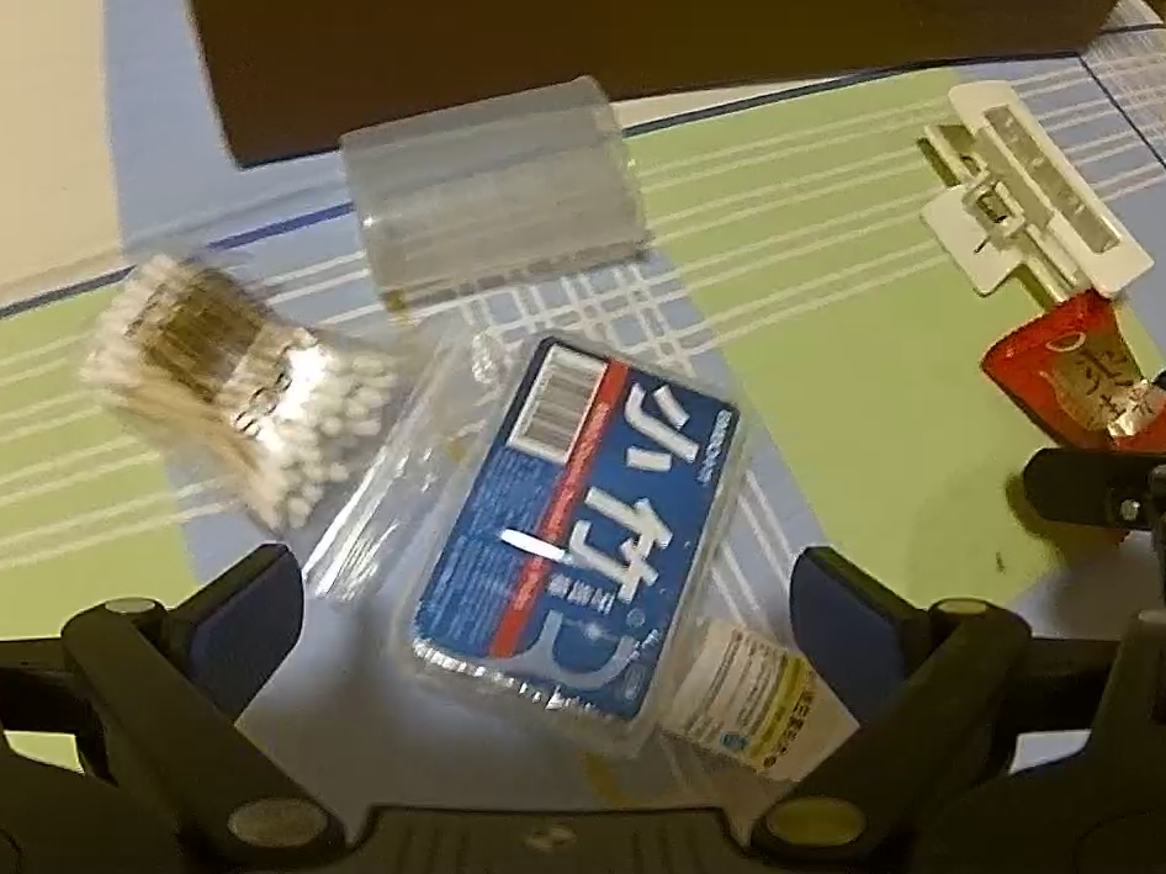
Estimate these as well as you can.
Question: Before I do anything, I need to know how wide the blue packet is.
Answer: Maybe 5.1cm.

Question: Depth of the blue packet from the viewer?
Answer: Around 18.3cm.

